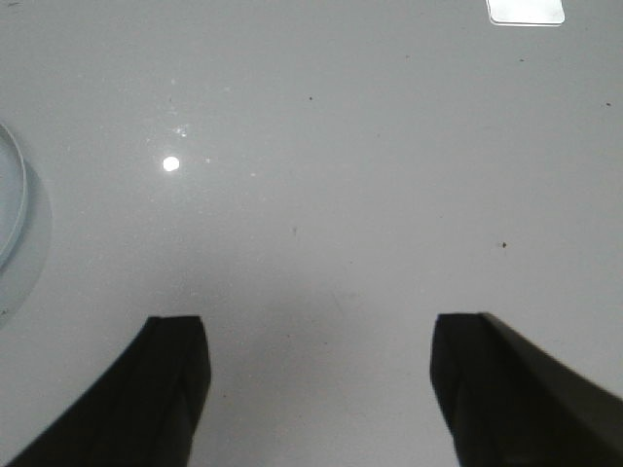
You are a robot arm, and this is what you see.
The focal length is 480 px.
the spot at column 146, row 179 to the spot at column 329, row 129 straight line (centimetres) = 14.5
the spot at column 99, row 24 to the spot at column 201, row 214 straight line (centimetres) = 20.4
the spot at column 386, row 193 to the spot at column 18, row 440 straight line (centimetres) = 28.6
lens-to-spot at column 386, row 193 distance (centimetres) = 35.9
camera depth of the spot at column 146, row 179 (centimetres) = 35.8
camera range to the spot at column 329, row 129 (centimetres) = 38.0
